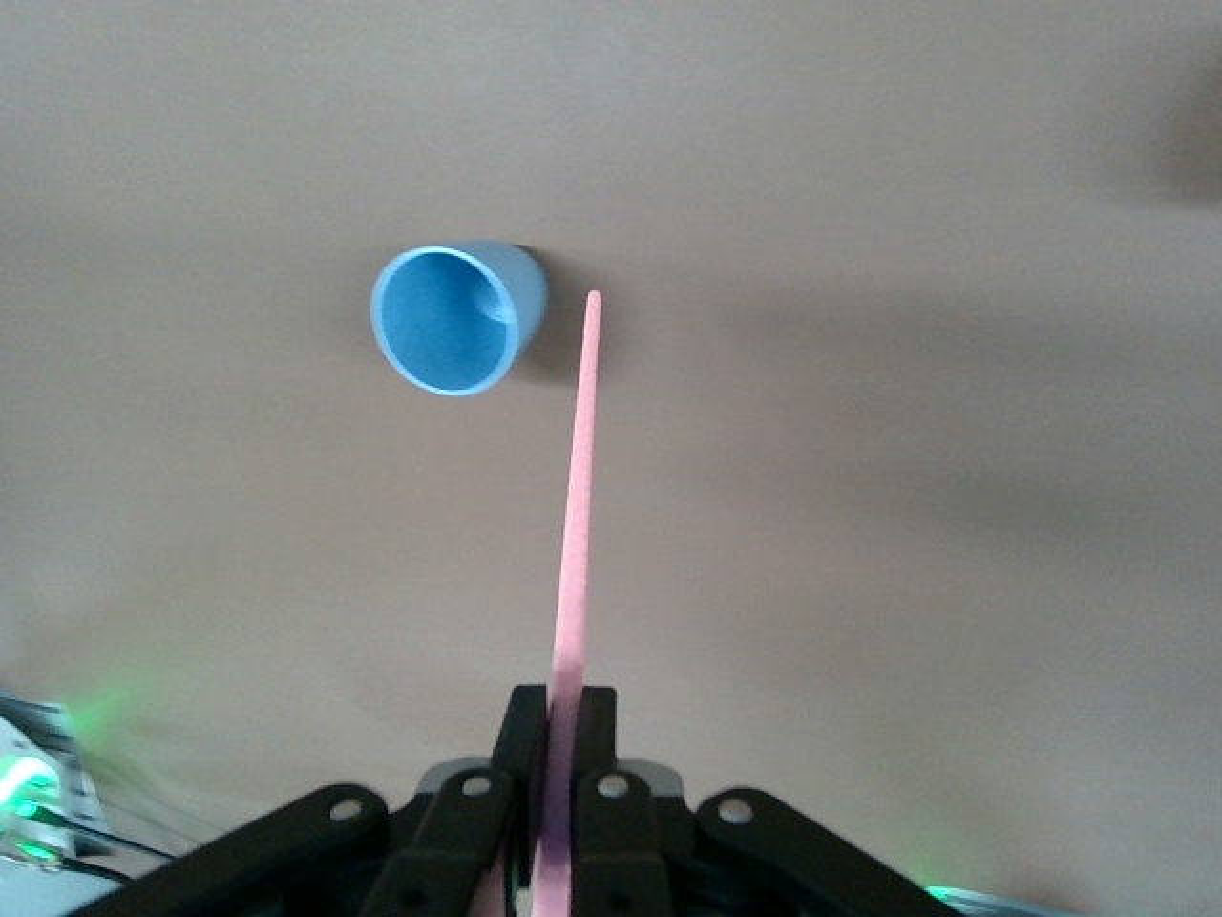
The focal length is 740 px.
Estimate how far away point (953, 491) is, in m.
0.482
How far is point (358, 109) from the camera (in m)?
0.452
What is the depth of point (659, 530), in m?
0.534
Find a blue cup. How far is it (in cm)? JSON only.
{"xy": [461, 306], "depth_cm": 47.2}
